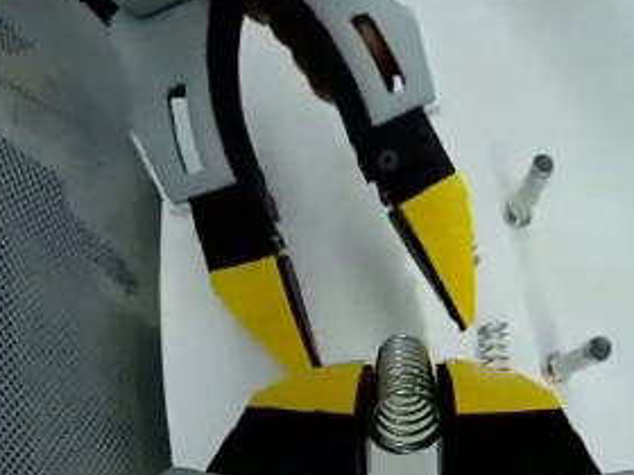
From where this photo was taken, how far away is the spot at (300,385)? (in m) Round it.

0.10 meters

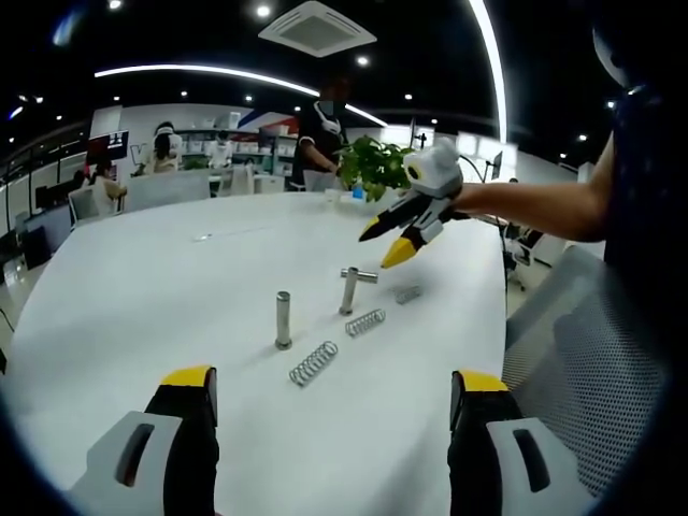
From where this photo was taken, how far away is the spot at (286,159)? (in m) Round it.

4.01 meters

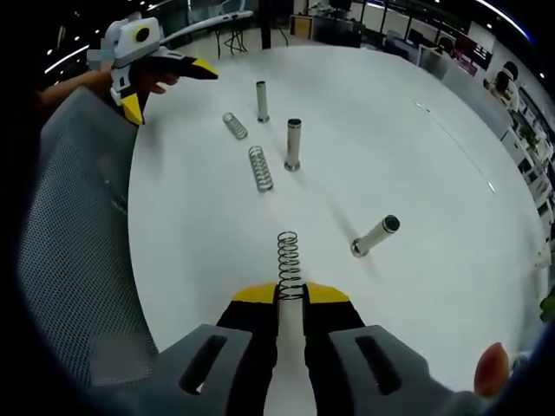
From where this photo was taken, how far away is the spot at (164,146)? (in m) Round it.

0.21 meters

